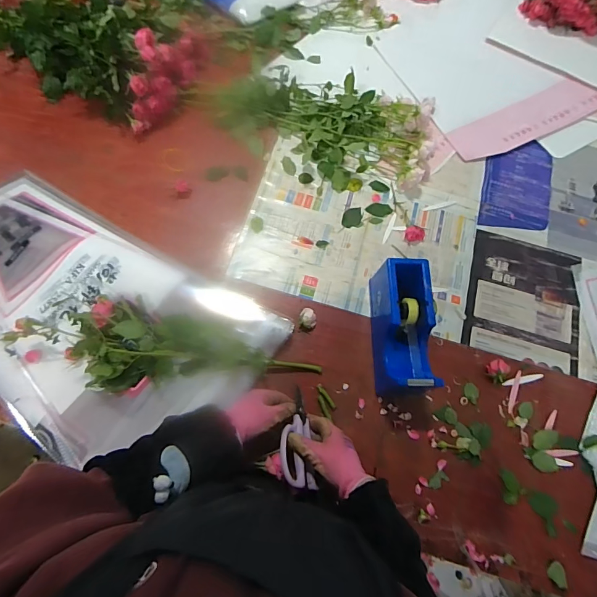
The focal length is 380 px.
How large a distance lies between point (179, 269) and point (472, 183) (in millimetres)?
593

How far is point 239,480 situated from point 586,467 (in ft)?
1.670

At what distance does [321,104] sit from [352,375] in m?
0.549

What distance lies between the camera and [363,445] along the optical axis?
580 millimetres

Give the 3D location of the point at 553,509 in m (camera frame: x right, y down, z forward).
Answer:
(0.372, 0.308, 0.545)

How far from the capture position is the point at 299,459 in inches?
20.54

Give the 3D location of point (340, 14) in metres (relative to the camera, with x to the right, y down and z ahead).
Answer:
(0.097, -0.654, 0.869)

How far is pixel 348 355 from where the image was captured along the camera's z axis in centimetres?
63.0

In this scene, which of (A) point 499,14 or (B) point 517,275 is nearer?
(B) point 517,275

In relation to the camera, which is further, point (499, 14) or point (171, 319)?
point (499, 14)

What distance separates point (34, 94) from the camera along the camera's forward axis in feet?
2.429

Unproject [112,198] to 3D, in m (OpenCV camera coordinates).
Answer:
(-0.345, -0.185, 0.698)

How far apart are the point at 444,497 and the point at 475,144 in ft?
2.201

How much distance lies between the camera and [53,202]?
664 millimetres

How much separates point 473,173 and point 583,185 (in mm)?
217

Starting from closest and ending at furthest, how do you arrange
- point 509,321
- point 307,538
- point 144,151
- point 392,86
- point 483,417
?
1. point 307,538
2. point 483,417
3. point 509,321
4. point 144,151
5. point 392,86

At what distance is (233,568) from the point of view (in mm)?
245

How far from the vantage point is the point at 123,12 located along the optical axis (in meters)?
0.702

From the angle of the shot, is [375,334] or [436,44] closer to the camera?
[375,334]

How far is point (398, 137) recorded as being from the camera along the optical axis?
2.491 ft

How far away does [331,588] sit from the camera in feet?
0.871

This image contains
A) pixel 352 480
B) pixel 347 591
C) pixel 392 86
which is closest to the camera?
pixel 347 591

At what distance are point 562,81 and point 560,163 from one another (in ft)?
0.707
